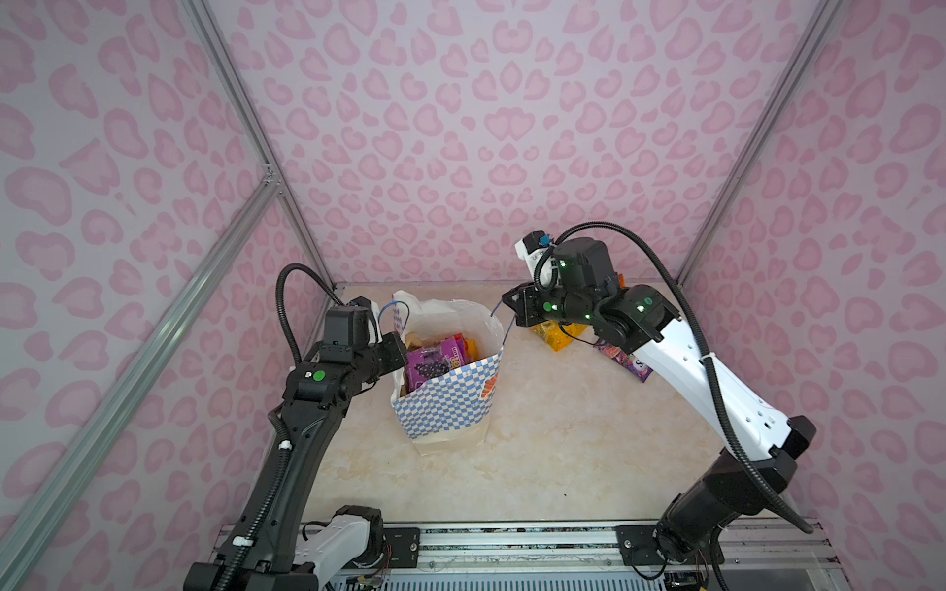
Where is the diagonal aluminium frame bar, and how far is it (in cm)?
(116, 397), 53.5 cm
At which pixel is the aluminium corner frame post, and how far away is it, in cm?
(230, 72), 75.7 cm
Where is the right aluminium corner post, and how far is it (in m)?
(827, 10), 0.700 m
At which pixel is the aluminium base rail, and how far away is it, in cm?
(452, 550), 76.1 cm
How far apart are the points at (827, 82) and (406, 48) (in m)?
0.86
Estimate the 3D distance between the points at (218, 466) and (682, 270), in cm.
136.9
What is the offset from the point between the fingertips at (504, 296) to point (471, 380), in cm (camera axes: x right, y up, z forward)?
-6.2, -16.2, 3.3
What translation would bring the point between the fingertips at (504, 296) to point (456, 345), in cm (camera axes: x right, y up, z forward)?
-9.9, -10.0, 11.5
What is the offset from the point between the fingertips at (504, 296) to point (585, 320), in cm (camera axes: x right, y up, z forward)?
10.8, -4.1, -15.3
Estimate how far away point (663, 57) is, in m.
0.79
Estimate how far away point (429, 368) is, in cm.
80.9
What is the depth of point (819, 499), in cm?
78.7
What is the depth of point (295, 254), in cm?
107.5
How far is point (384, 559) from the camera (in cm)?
72.6
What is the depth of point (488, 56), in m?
0.79
